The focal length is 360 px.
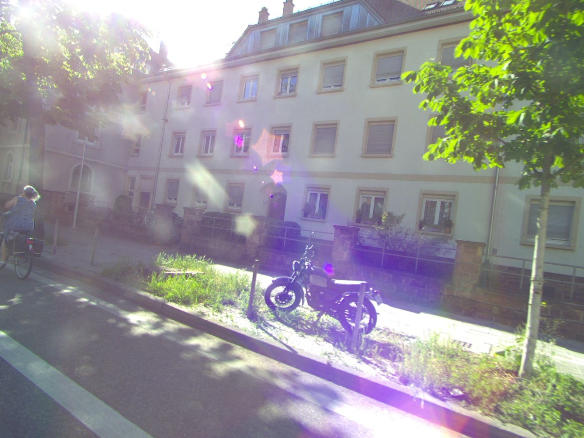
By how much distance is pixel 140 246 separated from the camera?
13.7 meters

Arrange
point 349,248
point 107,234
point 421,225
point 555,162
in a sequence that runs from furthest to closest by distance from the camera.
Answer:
point 107,234, point 421,225, point 349,248, point 555,162

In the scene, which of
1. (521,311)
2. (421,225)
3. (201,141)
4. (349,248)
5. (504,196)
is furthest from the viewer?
(201,141)

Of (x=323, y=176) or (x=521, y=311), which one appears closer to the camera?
(x=521, y=311)

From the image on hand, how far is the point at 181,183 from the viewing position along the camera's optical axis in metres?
22.7

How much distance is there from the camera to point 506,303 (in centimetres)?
756

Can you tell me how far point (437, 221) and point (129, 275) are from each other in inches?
457

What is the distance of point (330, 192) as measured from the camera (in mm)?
16836

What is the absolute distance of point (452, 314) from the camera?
7.92 meters

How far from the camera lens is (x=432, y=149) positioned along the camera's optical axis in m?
4.71

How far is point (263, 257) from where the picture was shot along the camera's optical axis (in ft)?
36.5

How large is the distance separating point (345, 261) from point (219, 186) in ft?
42.2

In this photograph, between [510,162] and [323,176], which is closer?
[510,162]

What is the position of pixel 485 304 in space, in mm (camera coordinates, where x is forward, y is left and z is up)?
(7766, -4152, -1767)

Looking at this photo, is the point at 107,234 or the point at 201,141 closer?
the point at 107,234

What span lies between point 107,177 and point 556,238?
25.4m

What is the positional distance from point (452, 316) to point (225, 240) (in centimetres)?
774

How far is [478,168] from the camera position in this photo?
193 inches

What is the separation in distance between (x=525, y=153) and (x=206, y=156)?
18.9 meters

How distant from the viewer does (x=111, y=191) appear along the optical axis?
991 inches

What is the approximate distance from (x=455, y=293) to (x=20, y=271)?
8.91m

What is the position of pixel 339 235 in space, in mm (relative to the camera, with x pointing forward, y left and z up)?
(9838, -1295, -441)

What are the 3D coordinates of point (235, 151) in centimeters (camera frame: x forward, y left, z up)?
(2066, 326, 371)
